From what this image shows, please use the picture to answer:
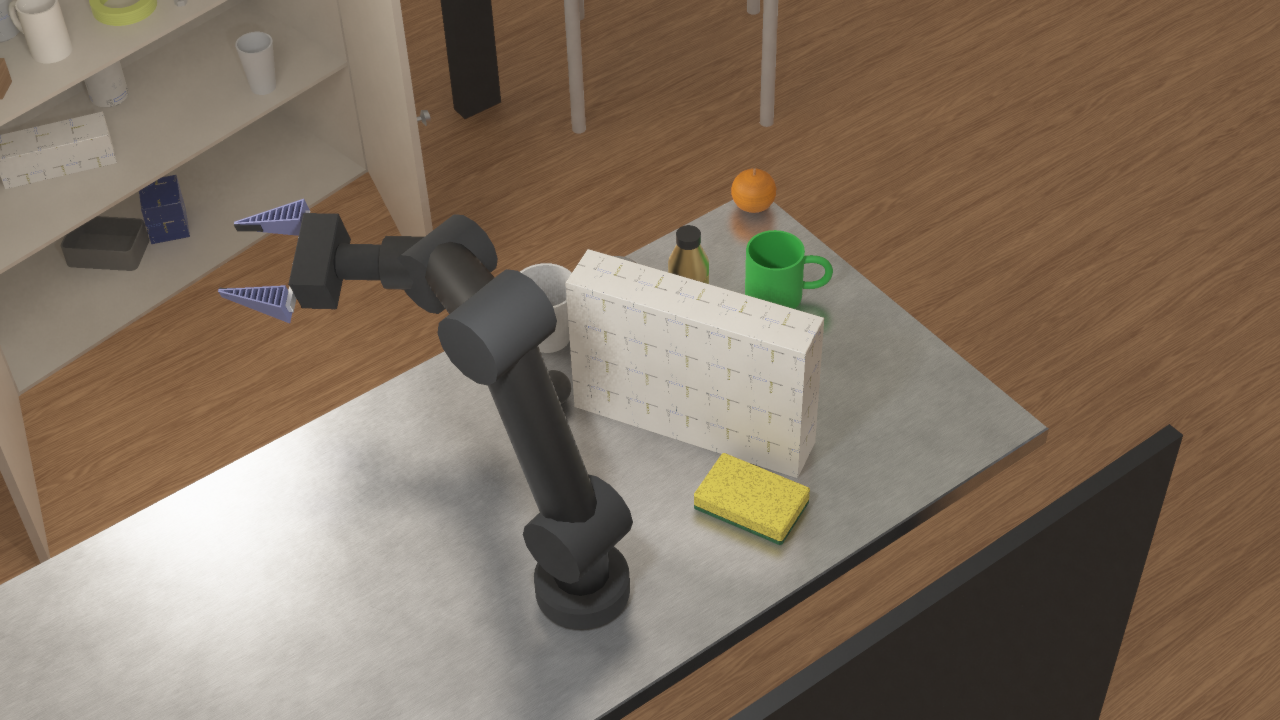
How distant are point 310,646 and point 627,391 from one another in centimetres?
46.7

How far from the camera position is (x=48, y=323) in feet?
10.873

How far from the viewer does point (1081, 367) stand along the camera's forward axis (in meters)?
3.191

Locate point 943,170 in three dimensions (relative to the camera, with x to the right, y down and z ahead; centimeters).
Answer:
(59.5, -37.2, 356.0)

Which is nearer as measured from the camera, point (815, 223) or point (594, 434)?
point (594, 434)

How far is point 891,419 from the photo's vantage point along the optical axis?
2163mm

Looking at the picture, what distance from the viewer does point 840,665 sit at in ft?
5.815

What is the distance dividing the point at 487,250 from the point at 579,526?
35.9cm

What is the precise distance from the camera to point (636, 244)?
11.268 feet

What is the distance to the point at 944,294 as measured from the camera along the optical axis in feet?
10.905

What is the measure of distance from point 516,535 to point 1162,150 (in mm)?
2022

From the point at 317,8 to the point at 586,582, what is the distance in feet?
5.785

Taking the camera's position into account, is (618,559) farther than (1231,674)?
No

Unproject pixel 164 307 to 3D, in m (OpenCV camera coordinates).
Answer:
(-0.877, -0.097, 3.347)

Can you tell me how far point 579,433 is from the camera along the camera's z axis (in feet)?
7.085

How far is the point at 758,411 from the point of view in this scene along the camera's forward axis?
2050mm

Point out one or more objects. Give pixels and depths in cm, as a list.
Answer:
- mug (780, 268): 223.4 cm

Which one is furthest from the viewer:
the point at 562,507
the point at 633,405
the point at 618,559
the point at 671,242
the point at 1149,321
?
the point at 1149,321
